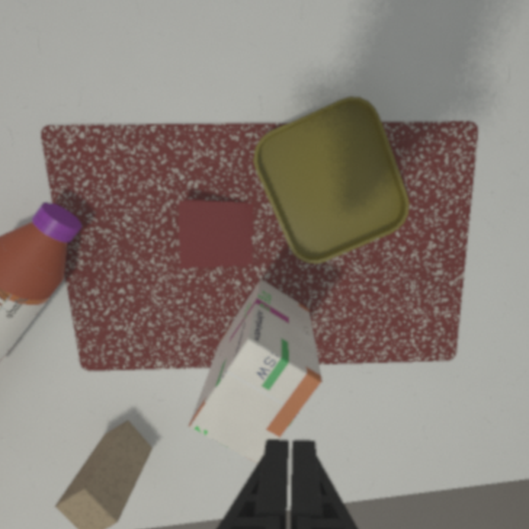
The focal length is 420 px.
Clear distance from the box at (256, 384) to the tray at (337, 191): 0.036 m
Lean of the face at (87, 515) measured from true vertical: 90°
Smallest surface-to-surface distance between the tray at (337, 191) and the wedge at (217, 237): 0.014 m
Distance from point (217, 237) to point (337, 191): 0.106 m
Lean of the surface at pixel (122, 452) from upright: 0°
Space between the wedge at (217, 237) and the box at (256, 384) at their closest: 0.014 m
